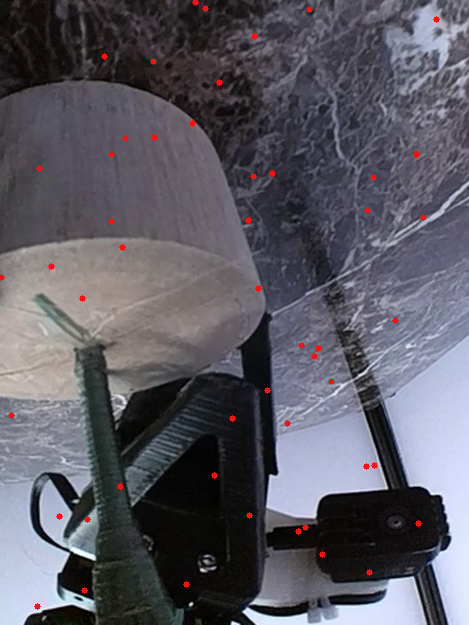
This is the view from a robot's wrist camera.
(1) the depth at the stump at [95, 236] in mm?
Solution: 80 millimeters
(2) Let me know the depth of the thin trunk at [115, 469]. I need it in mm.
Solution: 122 millimeters
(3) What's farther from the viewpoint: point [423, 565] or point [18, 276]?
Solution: point [423, 565]
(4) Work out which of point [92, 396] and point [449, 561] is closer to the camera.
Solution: point [92, 396]
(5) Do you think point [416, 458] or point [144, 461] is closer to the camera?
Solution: point [144, 461]
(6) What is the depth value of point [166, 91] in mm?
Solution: 111 millimeters
